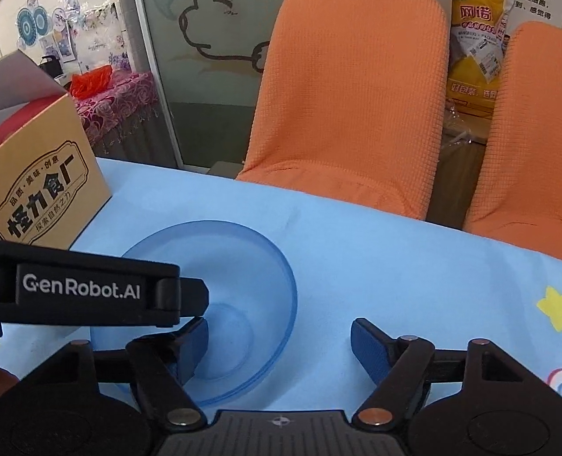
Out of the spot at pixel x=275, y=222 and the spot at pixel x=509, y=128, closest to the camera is the spot at pixel x=275, y=222.
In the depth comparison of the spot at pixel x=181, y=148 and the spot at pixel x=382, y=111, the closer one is the spot at pixel x=382, y=111.
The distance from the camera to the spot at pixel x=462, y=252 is 0.19 meters.
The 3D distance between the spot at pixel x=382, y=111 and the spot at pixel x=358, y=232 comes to 0.41 meters.
